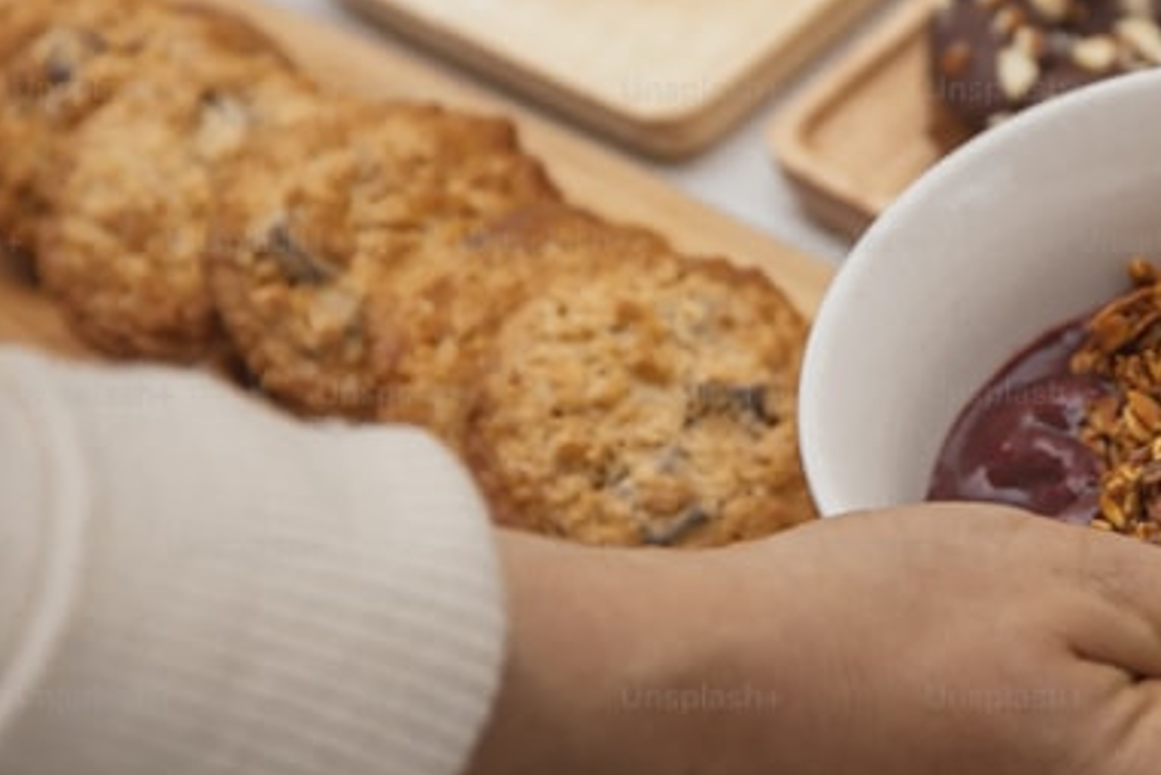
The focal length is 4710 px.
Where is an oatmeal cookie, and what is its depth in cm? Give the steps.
Pixel: (351, 235)
Edge pixels: (238, 354), (475, 110)
Size in the image = √((475 − 238)² + (354 − 110)²) = 340 px
True size ≈ 6.8 cm
Distance from the camera = focal length × true size ÷ size in the image = 4710 × 6.8 ÷ 340 = 94.2 cm
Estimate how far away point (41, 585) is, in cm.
70.9
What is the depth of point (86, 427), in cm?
72.6
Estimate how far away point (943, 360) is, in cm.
86.6
